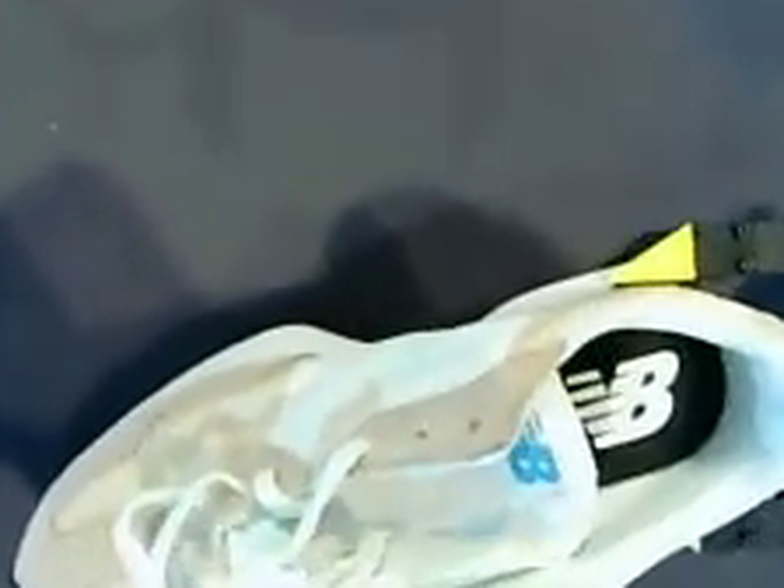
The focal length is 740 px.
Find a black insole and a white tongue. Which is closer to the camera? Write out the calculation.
Black insole: at (642, 386), depth ~ 25.7 cm
White tongue: at (509, 509), depth ~ 21.2 cm
Comparison: 21.2 < 25.7
Closer: white tongue
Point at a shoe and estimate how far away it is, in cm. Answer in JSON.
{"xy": [323, 491], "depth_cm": 20.0}
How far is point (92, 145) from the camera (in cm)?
28.5
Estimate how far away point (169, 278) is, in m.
0.290
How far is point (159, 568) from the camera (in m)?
0.229
